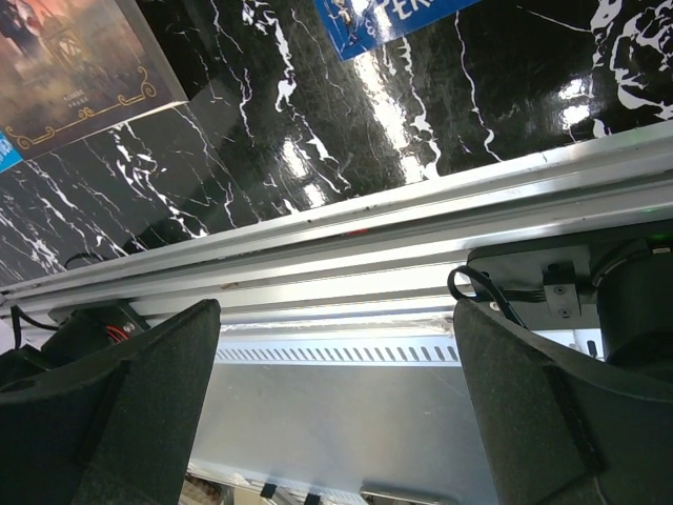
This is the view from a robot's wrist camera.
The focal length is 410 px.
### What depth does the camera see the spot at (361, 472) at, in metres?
Approximately 0.578 metres.

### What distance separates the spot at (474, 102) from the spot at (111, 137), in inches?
Roughly 10.5 inches.

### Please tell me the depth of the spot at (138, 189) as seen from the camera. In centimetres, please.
Its depth is about 34.5 centimetres.

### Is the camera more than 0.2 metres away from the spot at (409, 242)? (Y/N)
Y

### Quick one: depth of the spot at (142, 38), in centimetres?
Roughly 22.3 centimetres from the viewpoint.

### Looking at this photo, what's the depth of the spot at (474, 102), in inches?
8.1 inches from the camera.

